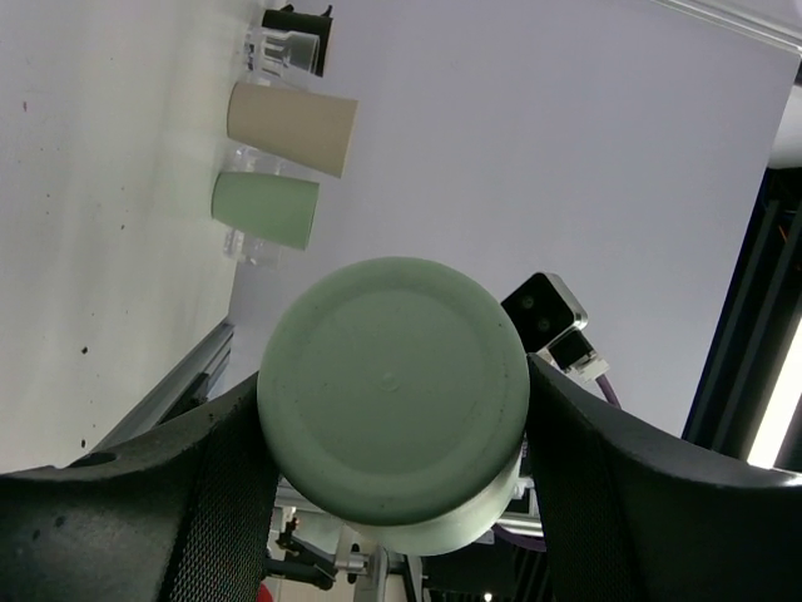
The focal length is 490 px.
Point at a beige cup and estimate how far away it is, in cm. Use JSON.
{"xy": [298, 126], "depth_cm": 51.0}
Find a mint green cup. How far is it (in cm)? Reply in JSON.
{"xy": [266, 206], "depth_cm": 51.8}
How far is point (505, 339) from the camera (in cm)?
11.8
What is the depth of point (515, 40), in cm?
82.2
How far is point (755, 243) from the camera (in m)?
2.592
